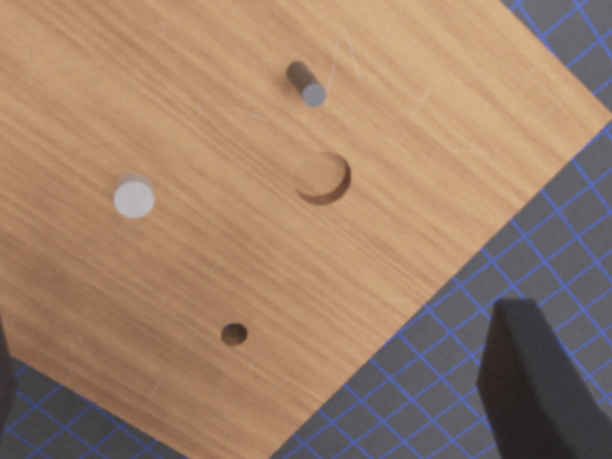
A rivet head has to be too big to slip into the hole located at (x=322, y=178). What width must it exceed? approx. 2 cm
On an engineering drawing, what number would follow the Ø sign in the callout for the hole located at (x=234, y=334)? approx. 1 cm
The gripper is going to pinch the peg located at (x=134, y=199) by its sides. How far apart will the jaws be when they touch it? approx. 1 cm
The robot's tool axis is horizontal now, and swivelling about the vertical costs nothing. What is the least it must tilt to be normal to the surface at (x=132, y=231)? approx. 90°
